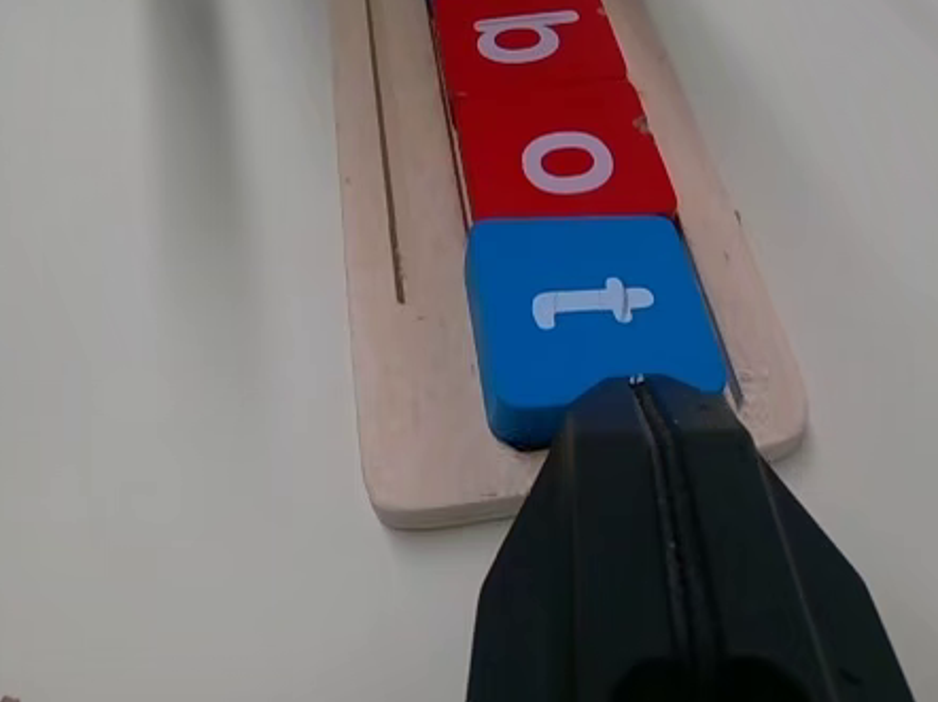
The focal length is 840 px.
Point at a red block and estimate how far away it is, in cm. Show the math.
Position in the image: (571, 151)
Endpoints: (462, 153), (657, 148)
Apparent size = sqrt((657 - 462)^2 + (153 - 148)^2) = 195 px
Real size ≈ 3.2 cm
Distance from the camera = focal length * real size / apparent size = 840 * 3.2 / 195 = 13.8 cm
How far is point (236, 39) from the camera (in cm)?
17.6
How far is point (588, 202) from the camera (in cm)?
12.9
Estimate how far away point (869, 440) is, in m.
0.126
